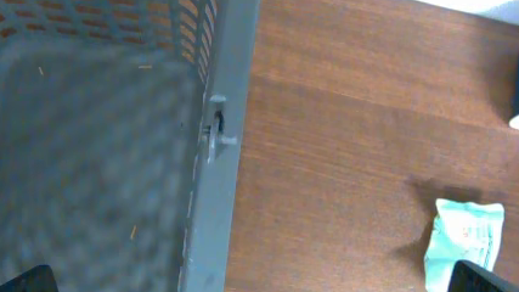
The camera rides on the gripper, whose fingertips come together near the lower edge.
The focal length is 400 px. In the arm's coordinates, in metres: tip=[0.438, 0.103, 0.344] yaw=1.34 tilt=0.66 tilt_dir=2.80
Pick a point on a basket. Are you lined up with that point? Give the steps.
Basket: at (62, 34)
Where the gripper would land if lowered straight down: (227, 238)
Gap right in the image ≈ -0.189 m
Gap up in the image ≈ 0.218 m
Image right, in the arm's axes = (cos(yaw), sin(yaw)) = (cos(1.34), sin(1.34)) = (0.229, 0.973)
Image up, in the arm's axes = (-sin(yaw), cos(yaw)) = (-0.973, 0.229)
Move = gap right · image right + gap up · image up = -0.189 · (0.229, 0.973) + 0.218 · (-0.973, 0.229) = (-0.255, -0.134) m
New position = tip + move = (0.438, 0.103) + (-0.255, -0.134) = (0.183, -0.031) m
Length of the move = √((-0.255)² + (-0.134)²) = 0.288 m
Lined up (within 0.02 m)? 0.288 ≥ 0.02, so no
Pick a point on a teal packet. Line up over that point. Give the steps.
Teal packet: at (467, 222)
Where the gripper would land if lowered straight down: (227, 238)
Gap right in the image ≈ 0.266 m
Gap up in the image ≈ 0.020 m
Image right, in the arm's axes = (cos(yaw), sin(yaw)) = (cos(1.34), sin(1.34)) = (0.229, 0.973)
Image up, in the arm's axes = (-sin(yaw), cos(yaw)) = (-0.973, 0.229)
Move = gap right · image right + gap up · image up = 0.266 · (0.229, 0.973) + 0.020 · (-0.973, 0.229) = (0.041, 0.263) m
New position = tip + move = (0.438, 0.103) + (0.041, 0.263) = (0.479, 0.366) m
Length of the move = √(0.041² + 0.263²) = 0.266 m
Lined up before moving (within 0.02 m)? 0.266 ≥ 0.02, so no
